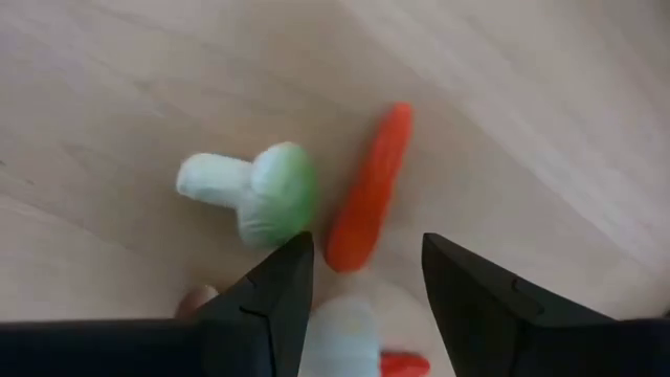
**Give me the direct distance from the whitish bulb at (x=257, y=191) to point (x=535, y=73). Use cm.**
They're about 8.6 centimetres apart.

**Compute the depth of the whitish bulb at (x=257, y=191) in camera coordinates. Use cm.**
Depth: 9.1 centimetres.

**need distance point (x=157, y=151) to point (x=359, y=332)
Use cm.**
Approximately 8.8 centimetres.

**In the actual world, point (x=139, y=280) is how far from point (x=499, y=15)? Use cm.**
roughly 13.3 centimetres

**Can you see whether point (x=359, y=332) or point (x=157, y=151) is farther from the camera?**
Point (x=359, y=332), I'd say.

